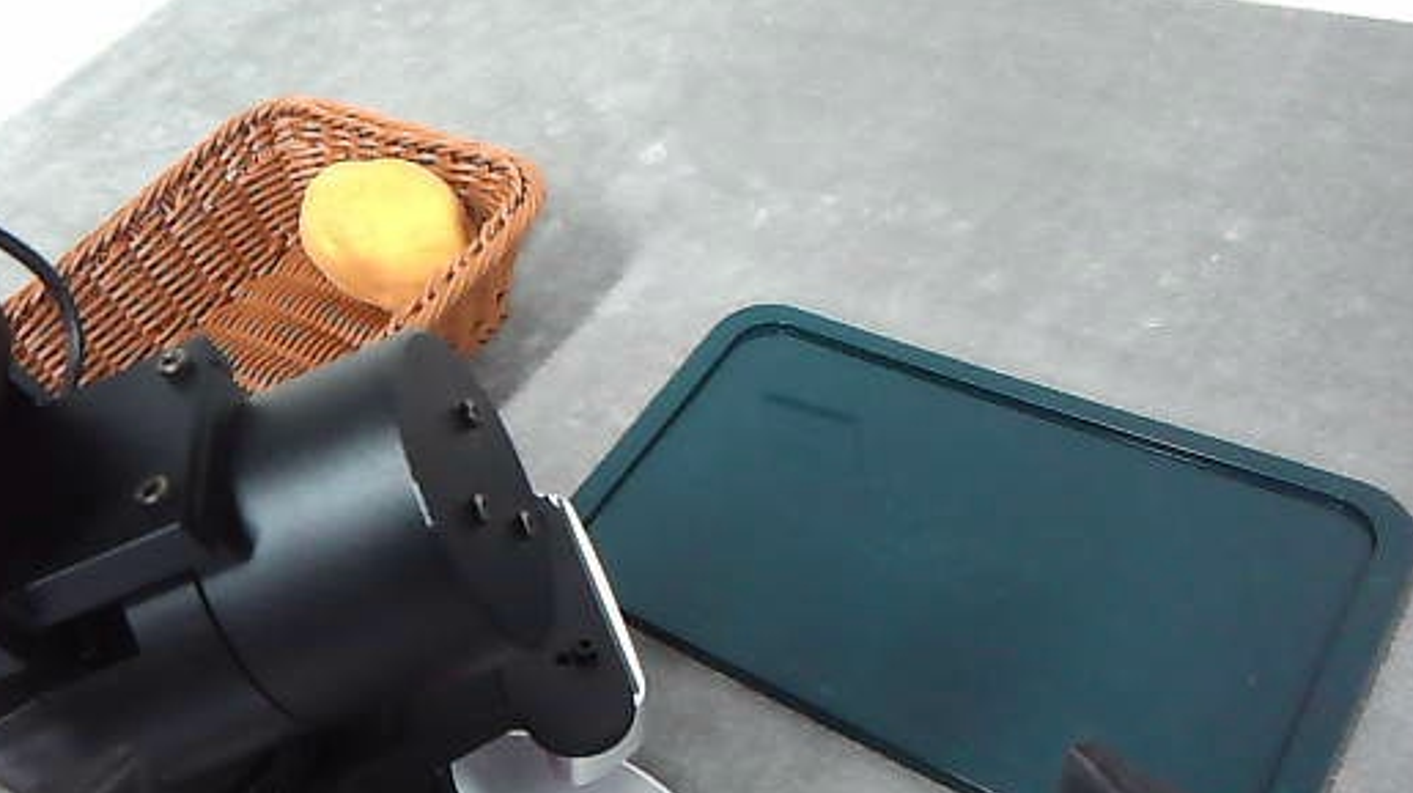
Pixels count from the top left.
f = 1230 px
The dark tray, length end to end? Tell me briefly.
Somewhere around 26.6 centimetres.
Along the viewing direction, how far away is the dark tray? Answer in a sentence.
The dark tray sits about 42.9 centimetres away.
